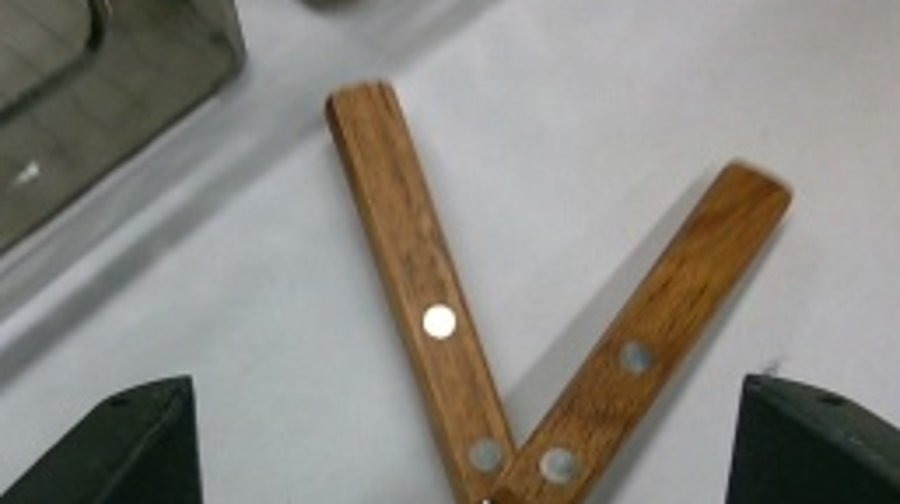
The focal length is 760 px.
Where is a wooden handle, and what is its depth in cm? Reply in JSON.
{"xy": [365, 124], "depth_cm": 16.3}
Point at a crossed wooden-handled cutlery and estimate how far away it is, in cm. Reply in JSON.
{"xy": [523, 484], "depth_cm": 12.4}
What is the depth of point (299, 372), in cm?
15.4
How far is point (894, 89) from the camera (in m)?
0.184
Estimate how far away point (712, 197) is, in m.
0.158
